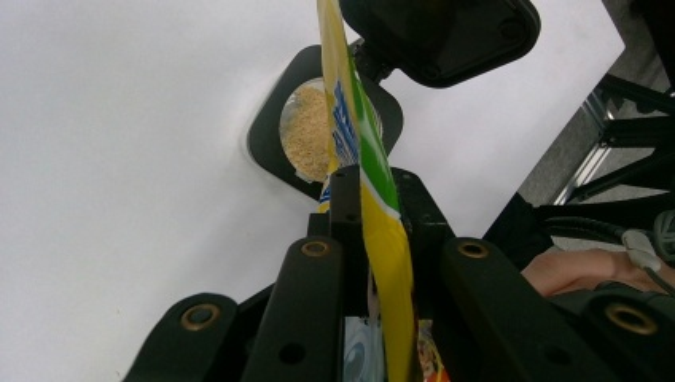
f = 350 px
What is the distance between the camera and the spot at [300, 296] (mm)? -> 62 millimetres
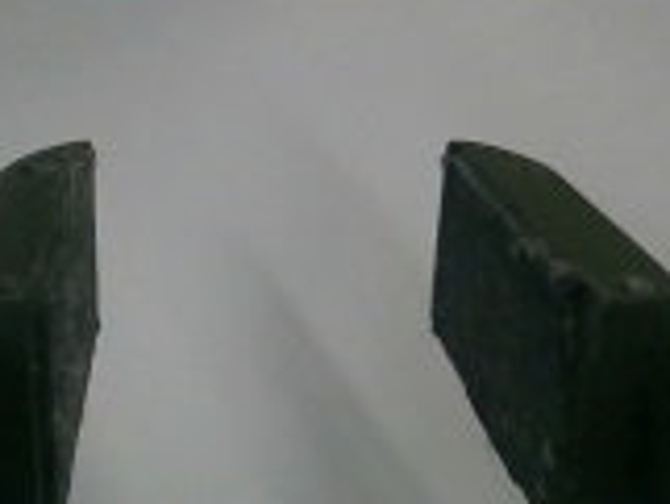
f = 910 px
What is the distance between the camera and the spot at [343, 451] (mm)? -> 152 millimetres
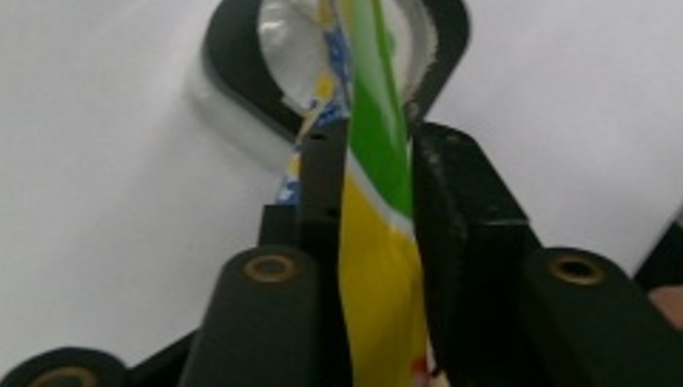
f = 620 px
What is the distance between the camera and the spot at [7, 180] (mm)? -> 236 millimetres
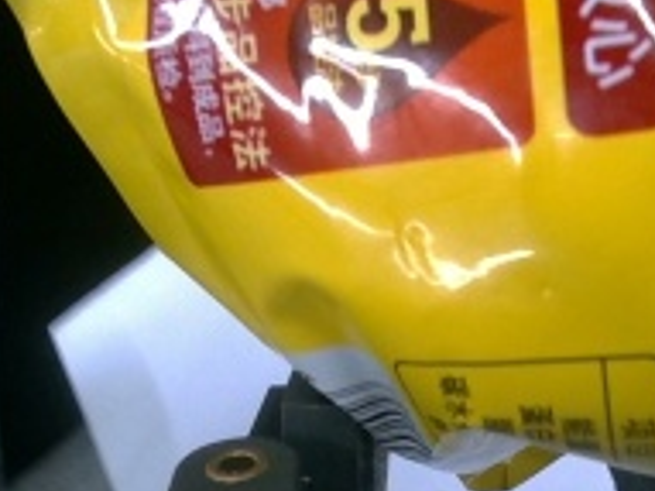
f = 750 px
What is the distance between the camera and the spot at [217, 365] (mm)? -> 345 millimetres
